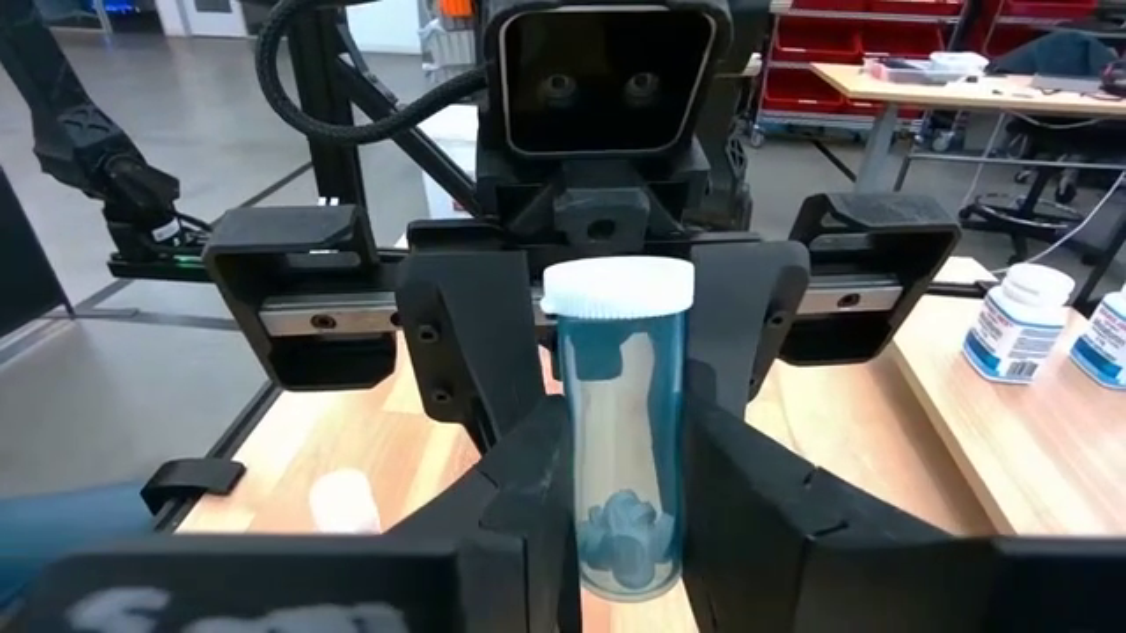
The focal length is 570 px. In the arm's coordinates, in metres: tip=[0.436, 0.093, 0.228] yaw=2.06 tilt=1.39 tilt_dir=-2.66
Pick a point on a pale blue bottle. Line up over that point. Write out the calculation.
Pale blue bottle: at (616, 447)
Spot straight below the gripper: (620, 415)
Offset right in the picture: about -0.002 m
Offset up in the picture: about -0.012 m
Picture right, in the arm's axes = (cos(yaw), sin(yaw)) = (cos(2.06), sin(2.06)) = (-0.470, 0.883)
Picture up, in the arm's axes = (-sin(yaw), cos(yaw)) = (-0.883, -0.470)
Move = offset right * picture right + offset up * picture up = -0.002 * (-0.470, 0.883) + (-0.012) * (-0.883, -0.470) = (0.012, 0.004) m
Goal = tip + move = (0.436, 0.093) + (0.012, 0.004) = (0.448, 0.097) m
Length of the move = sqrt(0.012^2 + 0.004^2) = 0.013 m
Lined up already (within 0.02 m)? 0.013 < 0.02, so yes
